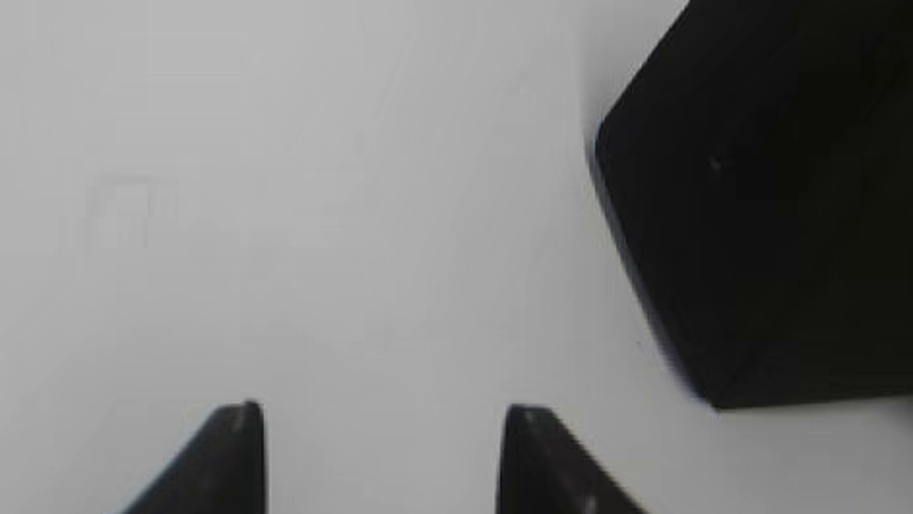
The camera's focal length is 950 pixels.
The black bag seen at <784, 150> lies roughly 245 mm from the fingertips.
